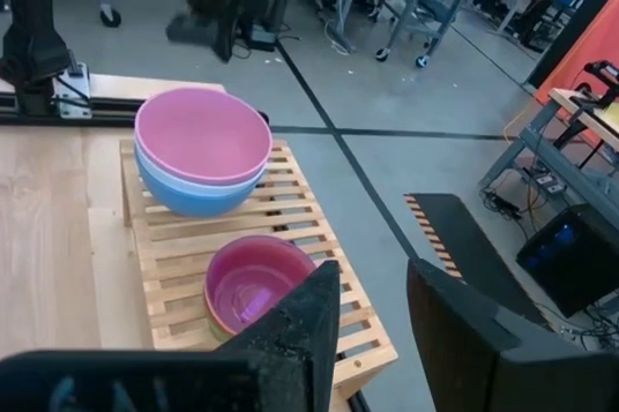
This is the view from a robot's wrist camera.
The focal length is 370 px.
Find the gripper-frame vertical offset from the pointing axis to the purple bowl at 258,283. Down: 0.164 m.
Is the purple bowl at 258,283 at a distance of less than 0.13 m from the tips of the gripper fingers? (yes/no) No.
